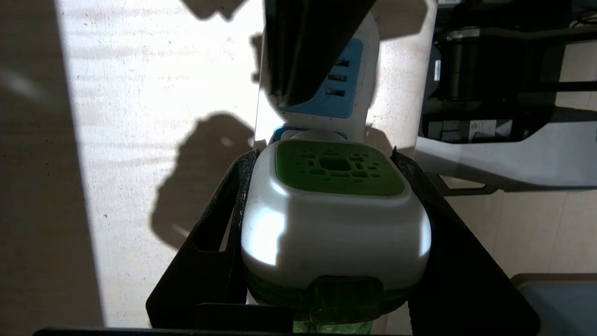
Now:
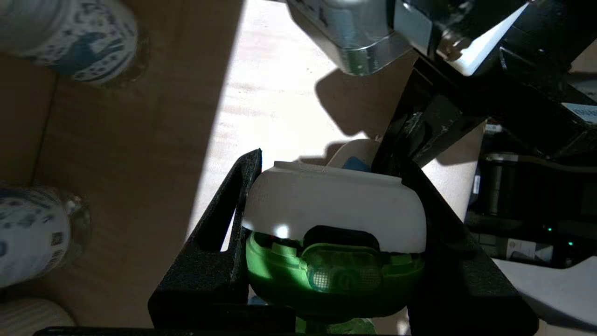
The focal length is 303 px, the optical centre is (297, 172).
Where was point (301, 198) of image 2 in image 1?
moved
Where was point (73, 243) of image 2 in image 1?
out of view
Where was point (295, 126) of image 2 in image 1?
[179, 61]
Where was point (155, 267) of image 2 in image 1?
[66, 267]
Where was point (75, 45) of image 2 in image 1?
out of view
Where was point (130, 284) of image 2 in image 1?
[46, 290]
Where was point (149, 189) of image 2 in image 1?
[19, 181]
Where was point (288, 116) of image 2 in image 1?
[166, 49]
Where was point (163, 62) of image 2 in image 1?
out of view
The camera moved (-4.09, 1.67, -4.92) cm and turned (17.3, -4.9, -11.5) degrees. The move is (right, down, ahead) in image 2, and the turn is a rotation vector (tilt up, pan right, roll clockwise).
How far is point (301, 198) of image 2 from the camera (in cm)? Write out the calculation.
Same point in image 1: it moved, so can't triangulate
Depth by eye ~ 8.2 cm
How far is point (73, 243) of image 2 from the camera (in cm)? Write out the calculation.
Same point in image 1: out of view, so can't triangulate
Depth by eye ~ 23.6 cm
